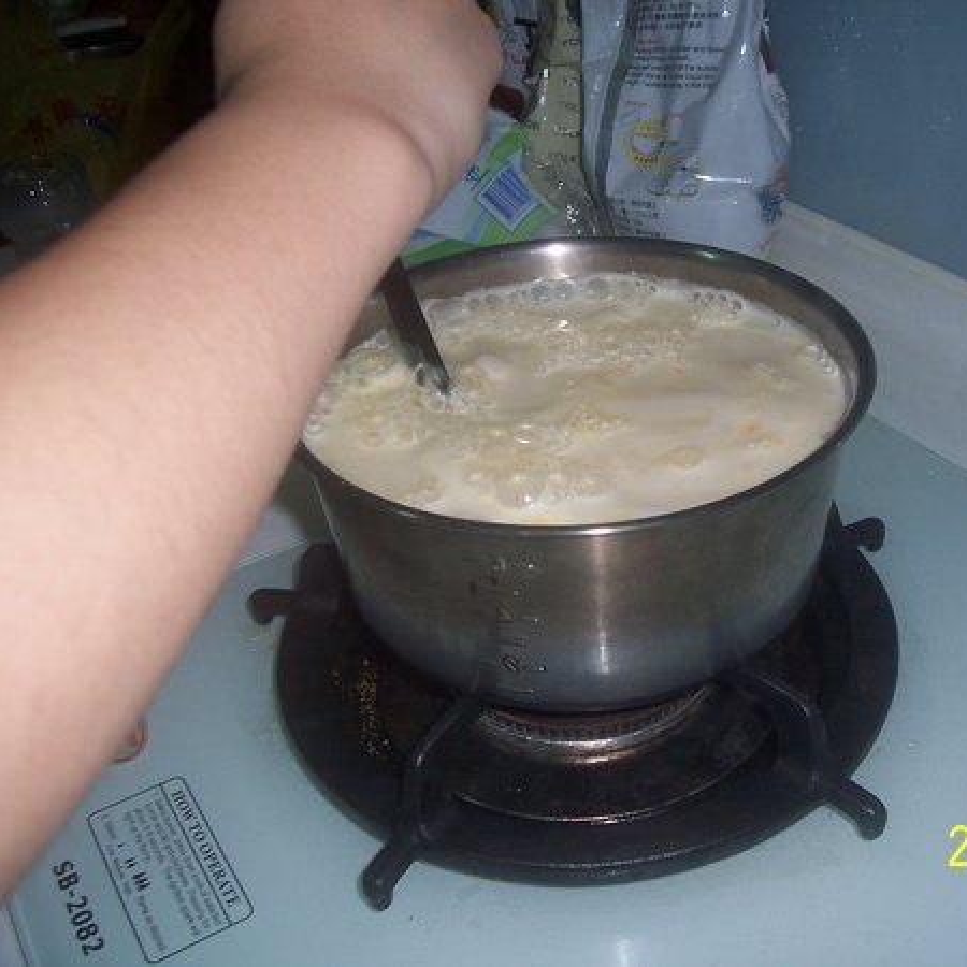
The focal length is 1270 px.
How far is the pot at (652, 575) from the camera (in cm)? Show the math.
Edges: (298, 460), (839, 460)
Actual span ≈ 20.5 cm
Span in the image = 839 - 298 = 541 px
Distance = focal length × actual span / span in the image = 1270 × 20.5 / 541 = 48.1 cm
